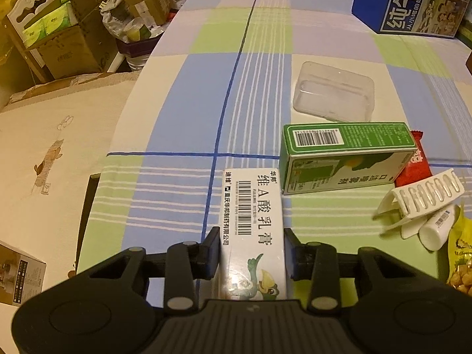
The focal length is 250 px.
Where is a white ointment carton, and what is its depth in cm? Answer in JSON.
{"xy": [254, 224], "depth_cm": 14.3}
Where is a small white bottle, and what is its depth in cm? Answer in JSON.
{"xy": [437, 228], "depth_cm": 16.3}
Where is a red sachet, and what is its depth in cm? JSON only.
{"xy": [414, 168], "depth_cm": 20.2}
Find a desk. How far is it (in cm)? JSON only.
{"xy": [179, 102], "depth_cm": 27.0}
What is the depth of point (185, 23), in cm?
37.3
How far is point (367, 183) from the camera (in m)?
0.211
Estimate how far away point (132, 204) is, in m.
0.211
